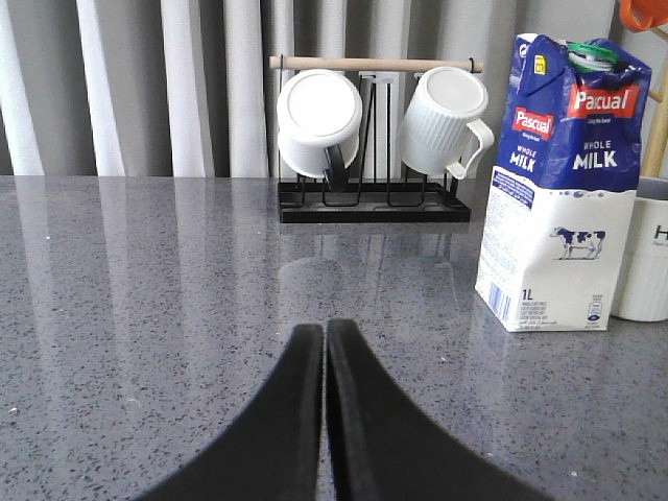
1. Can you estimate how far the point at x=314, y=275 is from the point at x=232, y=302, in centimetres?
approximately 8.2 cm
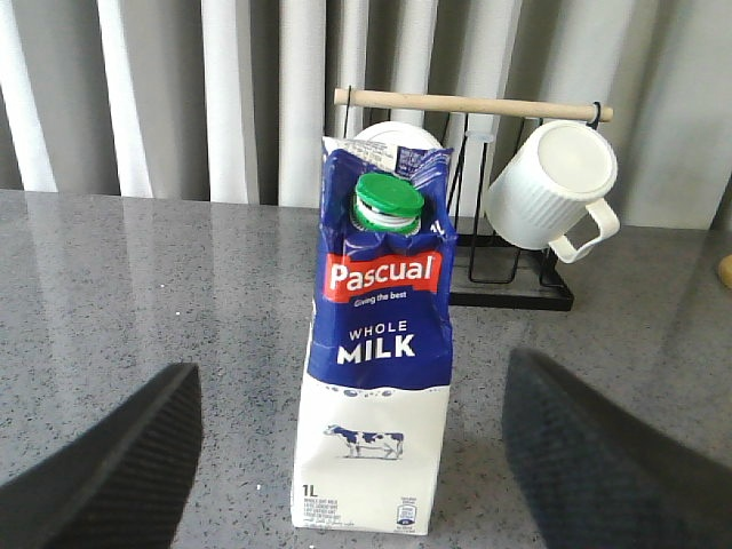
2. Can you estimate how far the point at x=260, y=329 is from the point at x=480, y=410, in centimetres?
approximately 18.7 cm
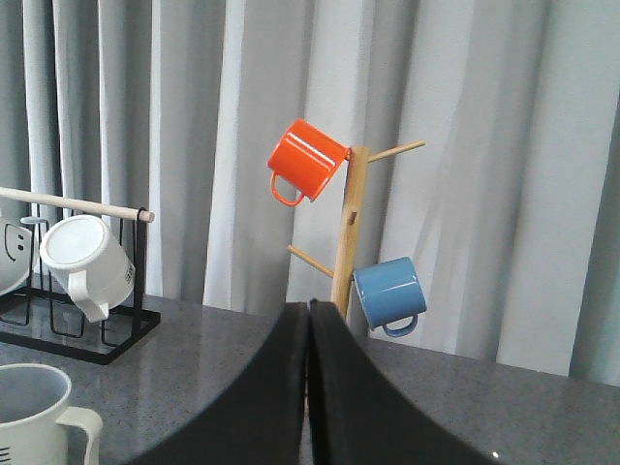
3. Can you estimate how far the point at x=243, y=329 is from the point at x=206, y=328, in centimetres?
approximately 5.3 cm
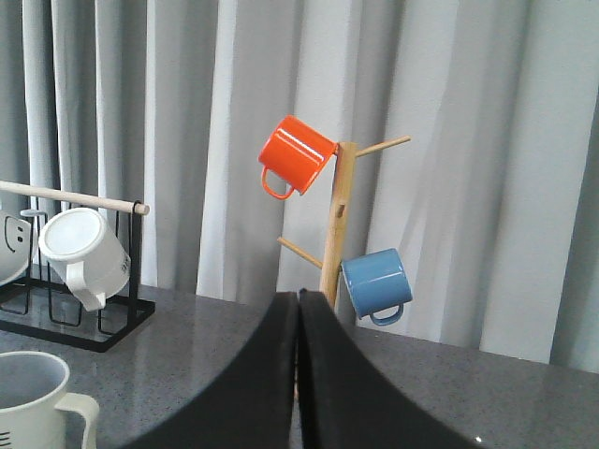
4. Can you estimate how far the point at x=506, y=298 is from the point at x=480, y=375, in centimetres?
approximately 11.7 cm
